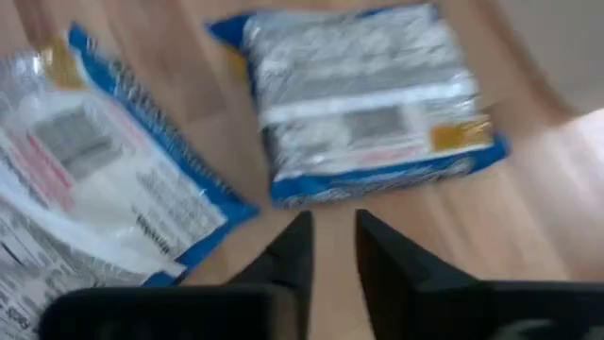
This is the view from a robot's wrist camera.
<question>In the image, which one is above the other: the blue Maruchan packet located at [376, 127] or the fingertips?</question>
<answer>the blue Maruchan packet located at [376, 127]</answer>
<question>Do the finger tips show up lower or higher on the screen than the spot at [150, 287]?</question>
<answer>higher</answer>
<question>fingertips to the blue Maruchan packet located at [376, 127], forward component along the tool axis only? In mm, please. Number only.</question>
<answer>53</answer>
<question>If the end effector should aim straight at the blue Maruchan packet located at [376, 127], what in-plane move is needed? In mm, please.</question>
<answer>23 right, 23 up</answer>
